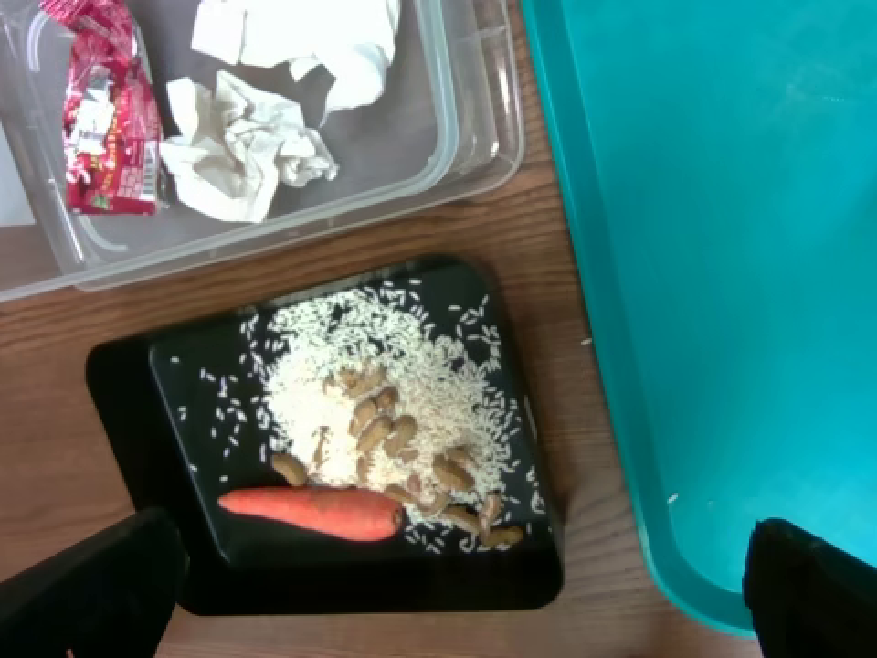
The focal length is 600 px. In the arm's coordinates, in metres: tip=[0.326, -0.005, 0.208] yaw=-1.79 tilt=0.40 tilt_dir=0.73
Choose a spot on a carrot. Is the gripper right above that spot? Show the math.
Carrot: at (357, 514)
Spot straight below the gripper: (601, 312)
Offset right in the picture ≈ -0.131 m
Offset up in the picture ≈ -0.129 m
Picture right, in the arm's axes = (cos(yaw), sin(yaw)) = (cos(-1.79), sin(-1.79)) = (-0.217, -0.976)
Picture up, in the arm's axes = (-sin(yaw), cos(yaw)) = (0.976, -0.217)
Move = offset right · picture right + offset up · picture up = -0.131 · (-0.217, -0.976) + (-0.129) · (0.976, -0.217) = (-0.097, 0.156) m
Goal = tip + move = (0.326, -0.005) + (-0.097, 0.156) = (0.229, 0.151) m
Length of the move = √((-0.097)² + 0.156²) = 0.184 m
Lined up (within 0.02 m)? 0.184 ≥ 0.02, so no
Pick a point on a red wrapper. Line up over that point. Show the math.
Red wrapper: at (112, 134)
Spot straight below the gripper: (601, 312)
Offset right in the picture ≈ -0.272 m
Offset up in the picture ≈ 0.085 m
Picture right, in the arm's axes = (cos(yaw), sin(yaw)) = (cos(-1.79), sin(-1.79)) = (-0.217, -0.976)
Picture up, in the arm's axes = (-sin(yaw), cos(yaw)) = (0.976, -0.217)
Move = offset right · picture right + offset up · picture up = -0.272 · (-0.217, -0.976) + 0.085 · (0.976, -0.217) = (0.142, 0.247) m
Goal = tip + move = (0.326, -0.005) + (0.142, 0.247) = (0.468, 0.242) m
Length of the move = √(0.142² + 0.247²) = 0.285 m
Already lined up (within 0.02 m)? 0.285 ≥ 0.02, so no
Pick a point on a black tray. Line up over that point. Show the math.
Black tray: at (267, 567)
Spot straight below the gripper: (601, 312)
Offset right in the picture ≈ -0.214 m
Offset up in the picture ≈ -0.196 m
Picture right, in the arm's axes = (cos(yaw), sin(yaw)) = (cos(-1.79), sin(-1.79)) = (-0.217, -0.976)
Picture up, in the arm's axes = (-sin(yaw), cos(yaw)) = (0.976, -0.217)
Move = offset right · picture right + offset up · picture up = -0.214 · (-0.217, -0.976) + (-0.196) · (0.976, -0.217) = (-0.145, 0.251) m
Goal = tip + move = (0.326, -0.005) + (-0.145, 0.251) = (0.181, 0.246) m
Length of the move = √((-0.145)² + 0.251²) = 0.290 m
Already lined up (within 0.02 m)? 0.290 ≥ 0.02, so no
